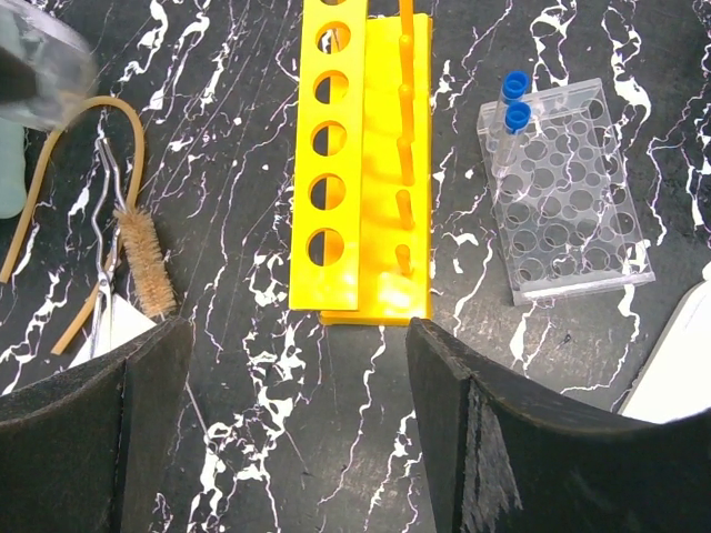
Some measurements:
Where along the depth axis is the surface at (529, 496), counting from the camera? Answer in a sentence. In camera coordinates, the surface at (529, 496) has a depth of 0.067 m.
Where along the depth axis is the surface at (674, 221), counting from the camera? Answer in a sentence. In camera coordinates, the surface at (674, 221) has a depth of 0.328 m.
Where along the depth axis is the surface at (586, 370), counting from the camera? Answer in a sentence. In camera coordinates, the surface at (586, 370) has a depth of 0.321 m.
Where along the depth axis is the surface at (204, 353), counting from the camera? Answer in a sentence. In camera coordinates, the surface at (204, 353) has a depth of 0.361 m.
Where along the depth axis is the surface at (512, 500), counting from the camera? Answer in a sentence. In camera coordinates, the surface at (512, 500) has a depth of 0.072 m.
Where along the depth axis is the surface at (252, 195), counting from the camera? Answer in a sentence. In camera coordinates, the surface at (252, 195) has a depth of 0.376 m.
